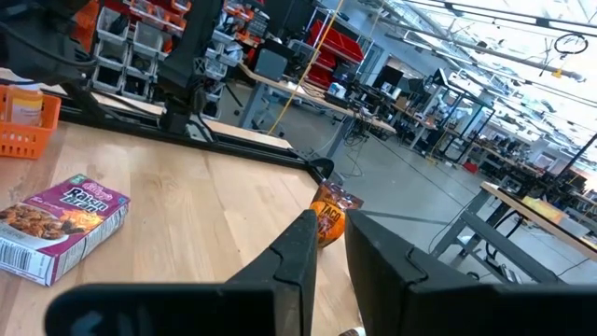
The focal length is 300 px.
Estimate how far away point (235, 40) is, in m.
2.117
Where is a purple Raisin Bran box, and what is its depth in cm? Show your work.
Pixel: (54, 227)
Endpoints: (33, 195), (84, 257)
Size in pixels = √((84 − 33)² + (257 − 195)²) = 80 px
Actual size ≈ 8.3 cm
Depth = focal length × actual size / size in pixels = 300 × 8.3 / 80 = 31.1 cm
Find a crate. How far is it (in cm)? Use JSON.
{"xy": [23, 139], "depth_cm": 39.0}
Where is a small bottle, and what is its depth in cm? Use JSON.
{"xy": [23, 94], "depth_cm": 40.1}
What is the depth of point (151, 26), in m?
1.878
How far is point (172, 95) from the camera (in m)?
0.594
